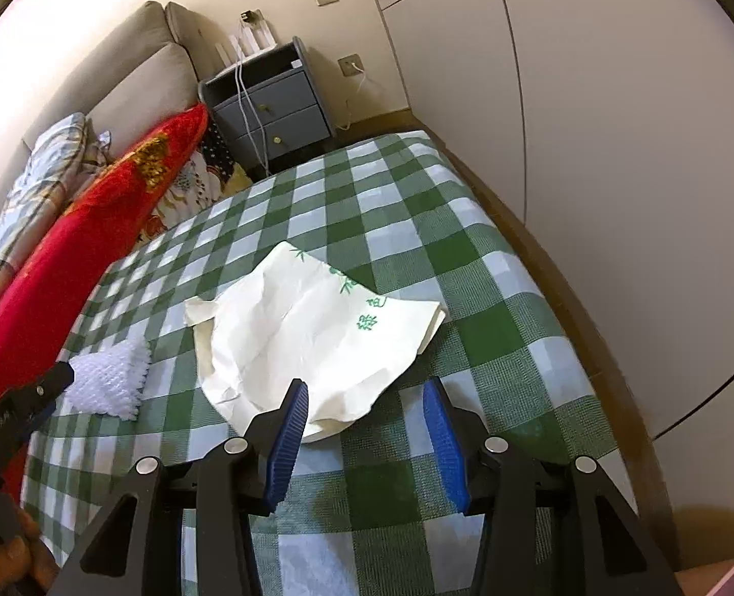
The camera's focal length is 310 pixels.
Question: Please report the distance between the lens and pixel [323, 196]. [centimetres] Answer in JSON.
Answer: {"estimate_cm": 26.2}

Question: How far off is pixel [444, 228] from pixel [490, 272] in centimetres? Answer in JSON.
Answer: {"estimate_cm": 4.6}

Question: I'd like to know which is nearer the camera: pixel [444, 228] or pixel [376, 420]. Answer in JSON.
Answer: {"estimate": "pixel [376, 420]"}

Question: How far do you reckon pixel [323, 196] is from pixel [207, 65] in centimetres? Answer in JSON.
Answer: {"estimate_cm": 109.0}

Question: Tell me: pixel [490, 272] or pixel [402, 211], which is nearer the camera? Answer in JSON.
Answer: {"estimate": "pixel [490, 272]"}

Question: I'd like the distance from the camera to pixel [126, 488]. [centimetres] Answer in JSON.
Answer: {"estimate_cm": 4.9}

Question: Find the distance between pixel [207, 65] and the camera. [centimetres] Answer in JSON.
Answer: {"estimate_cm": 79.7}

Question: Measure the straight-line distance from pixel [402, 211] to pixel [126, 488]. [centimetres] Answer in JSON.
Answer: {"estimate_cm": 21.3}

